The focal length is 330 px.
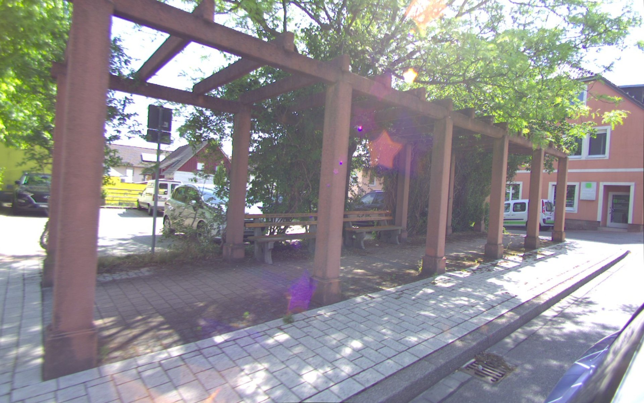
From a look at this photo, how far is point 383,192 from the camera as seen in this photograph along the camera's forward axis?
30.2ft

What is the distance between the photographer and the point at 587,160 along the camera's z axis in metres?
18.8

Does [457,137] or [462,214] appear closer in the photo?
[457,137]

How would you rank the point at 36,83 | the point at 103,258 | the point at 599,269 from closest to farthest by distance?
1. the point at 36,83
2. the point at 103,258
3. the point at 599,269

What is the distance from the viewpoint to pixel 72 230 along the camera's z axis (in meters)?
10.3

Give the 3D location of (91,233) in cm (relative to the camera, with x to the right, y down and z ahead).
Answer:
(-660, 101, 971)

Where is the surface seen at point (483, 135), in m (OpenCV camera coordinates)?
(3.55, -1.28, 7.11)

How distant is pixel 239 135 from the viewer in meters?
6.42

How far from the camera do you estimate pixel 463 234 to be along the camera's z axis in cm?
1123

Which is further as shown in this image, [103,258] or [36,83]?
[103,258]

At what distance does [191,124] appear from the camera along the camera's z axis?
6.31m

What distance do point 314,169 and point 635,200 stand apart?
62.7 feet

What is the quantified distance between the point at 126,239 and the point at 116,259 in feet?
1.30

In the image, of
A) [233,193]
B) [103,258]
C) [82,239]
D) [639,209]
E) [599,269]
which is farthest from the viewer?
[639,209]

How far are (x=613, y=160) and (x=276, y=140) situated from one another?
2024 centimetres

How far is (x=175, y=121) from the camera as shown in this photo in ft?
20.0

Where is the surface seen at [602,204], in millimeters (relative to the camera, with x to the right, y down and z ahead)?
(15714, 355, 18337)

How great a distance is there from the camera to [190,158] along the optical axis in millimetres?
5852

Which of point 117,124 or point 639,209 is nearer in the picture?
point 117,124

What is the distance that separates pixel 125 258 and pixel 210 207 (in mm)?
1695

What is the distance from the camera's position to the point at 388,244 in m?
8.59

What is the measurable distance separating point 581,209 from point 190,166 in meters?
22.1

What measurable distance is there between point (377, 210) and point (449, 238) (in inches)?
102
